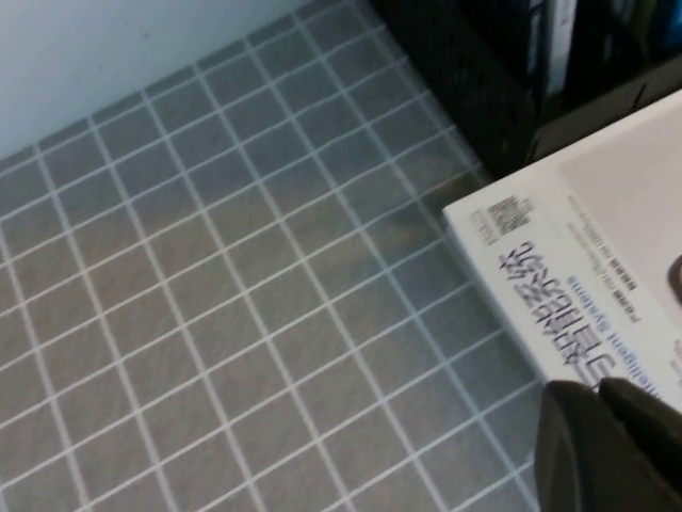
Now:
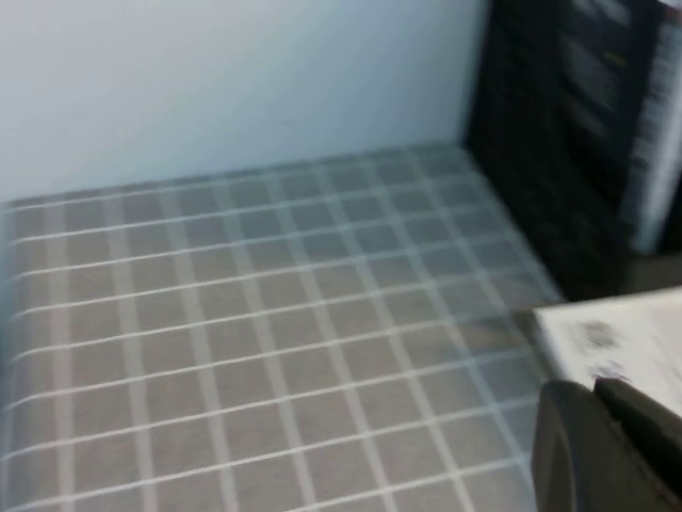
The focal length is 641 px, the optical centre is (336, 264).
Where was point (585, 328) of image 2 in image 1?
[494, 212]
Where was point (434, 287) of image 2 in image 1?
[340, 192]
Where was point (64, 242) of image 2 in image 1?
out of view
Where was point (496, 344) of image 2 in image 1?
[410, 241]
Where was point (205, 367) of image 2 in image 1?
[121, 361]
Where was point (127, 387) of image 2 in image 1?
[49, 407]
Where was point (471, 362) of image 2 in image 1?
[388, 269]
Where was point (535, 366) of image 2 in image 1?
[453, 255]
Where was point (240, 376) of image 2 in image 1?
[157, 357]
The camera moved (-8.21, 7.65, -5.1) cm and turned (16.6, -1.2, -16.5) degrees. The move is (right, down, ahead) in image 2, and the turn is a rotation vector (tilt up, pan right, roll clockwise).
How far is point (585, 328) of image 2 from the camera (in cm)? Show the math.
Match in image 1: (494, 212)
Lens distortion: small
Corrected for the turn = (494, 212) rotated by (-16.6, 1.2, 16.5) degrees = (494, 449)
Disparity in y = 449 − 328 = 121 px
Pixels from centre = 449 − 264 = 185 px
Depth = (focal length × move down − pixels from centre × move ahead) / disparity = (641 × 7.65 − 185 × (-5.1)) / 121 = (4903.65 − (-943.5)) / 121 = 5847.15 / 121 = 48.3 cm
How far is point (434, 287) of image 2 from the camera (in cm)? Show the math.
Match in image 1: (340, 192)
Lens distortion: small
Corrected for the turn = (340, 192) rotated by (-16.6, 1.2, 16.5) degrees = (347, 383)
Disparity in y = 383 − 287 = 96 px
Pixels from centre = 383 − 264 = 119 px
Depth = (focal length × move down − pixels from centre × move ahead) / disparity = (641 × 7.65 − 119 × (-5.1)) / 96 = (4903.65 − (-606.9)) / 96 = 5510.55 / 96 = 57.4 cm
